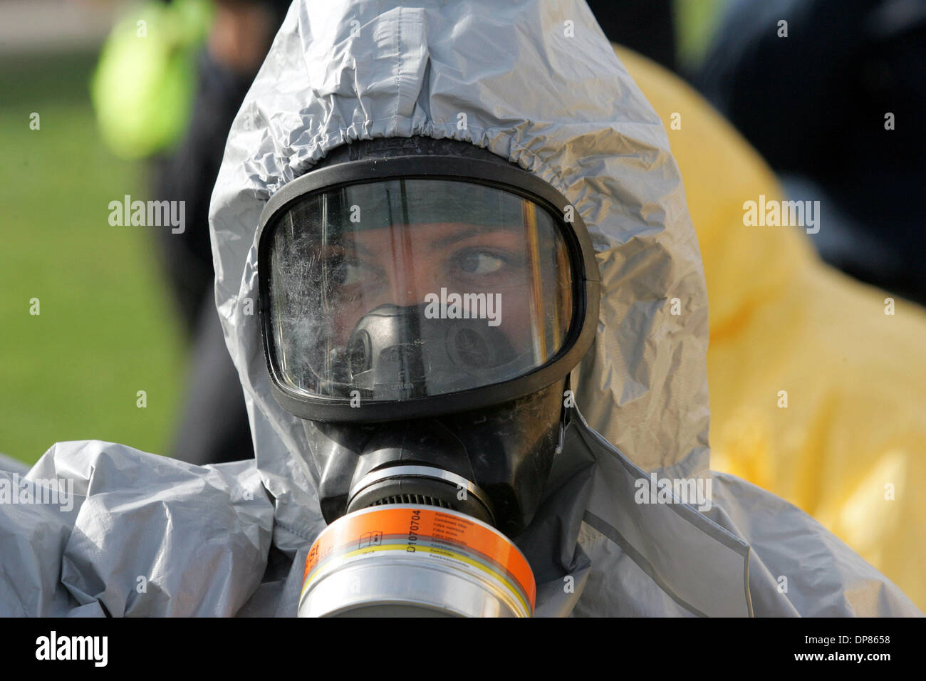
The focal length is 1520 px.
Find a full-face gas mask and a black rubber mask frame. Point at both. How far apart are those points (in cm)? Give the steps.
Full-face gas mask: at (425, 367), depth ≈ 77.8 cm
Black rubber mask frame: at (435, 172), depth ≈ 78.3 cm
Gap in the image plane ≈ 10.1 cm
Depth gap = 78.3 − 77.8 = 0.5 cm
Total distance = √(gap in the image plane² + depth gap²) = √(10.1² + 0.5²) = 10.1 cm
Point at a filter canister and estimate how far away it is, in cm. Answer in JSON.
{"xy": [414, 568], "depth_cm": 70.7}
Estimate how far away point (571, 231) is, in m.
0.815
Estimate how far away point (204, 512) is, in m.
0.823
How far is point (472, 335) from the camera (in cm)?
78.7
